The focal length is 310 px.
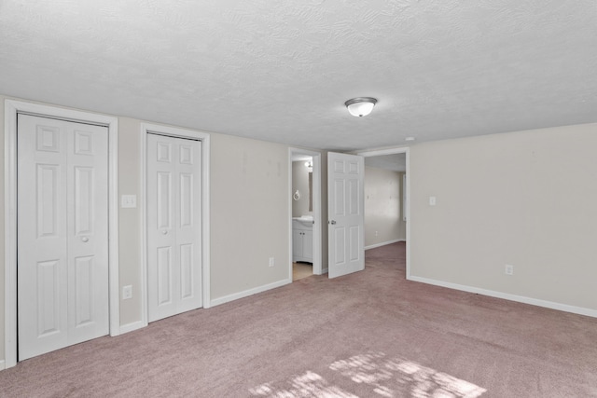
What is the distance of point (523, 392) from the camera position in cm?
211

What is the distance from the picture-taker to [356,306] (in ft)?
12.3

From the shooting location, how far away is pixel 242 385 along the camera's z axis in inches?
87.0

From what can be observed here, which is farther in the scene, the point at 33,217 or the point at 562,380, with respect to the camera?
the point at 33,217

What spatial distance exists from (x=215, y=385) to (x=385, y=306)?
2.25 m

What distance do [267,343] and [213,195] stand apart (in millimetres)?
1854

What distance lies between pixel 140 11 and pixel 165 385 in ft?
7.57

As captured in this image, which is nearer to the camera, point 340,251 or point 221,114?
point 221,114

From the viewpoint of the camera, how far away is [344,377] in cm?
230

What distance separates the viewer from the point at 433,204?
183 inches

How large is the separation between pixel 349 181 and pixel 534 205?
2.50 meters

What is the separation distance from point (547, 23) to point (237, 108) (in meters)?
2.18

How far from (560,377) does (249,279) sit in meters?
3.23

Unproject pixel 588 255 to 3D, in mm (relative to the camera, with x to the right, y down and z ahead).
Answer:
(3222, 633, 3492)

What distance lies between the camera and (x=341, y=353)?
2643 mm

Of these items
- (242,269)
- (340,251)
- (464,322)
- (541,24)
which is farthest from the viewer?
(340,251)

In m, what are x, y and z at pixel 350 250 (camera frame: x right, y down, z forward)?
(0.87, 0.86, 5.28)

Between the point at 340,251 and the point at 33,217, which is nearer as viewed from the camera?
the point at 33,217

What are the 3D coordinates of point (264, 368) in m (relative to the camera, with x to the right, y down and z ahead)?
(-0.26, 1.31, 2.43)

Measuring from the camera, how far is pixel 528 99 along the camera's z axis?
2586 mm

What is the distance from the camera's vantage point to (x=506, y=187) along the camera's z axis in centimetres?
401

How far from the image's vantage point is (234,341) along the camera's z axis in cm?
287

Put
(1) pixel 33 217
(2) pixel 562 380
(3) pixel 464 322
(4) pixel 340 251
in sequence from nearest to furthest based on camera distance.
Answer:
(2) pixel 562 380 < (1) pixel 33 217 < (3) pixel 464 322 < (4) pixel 340 251
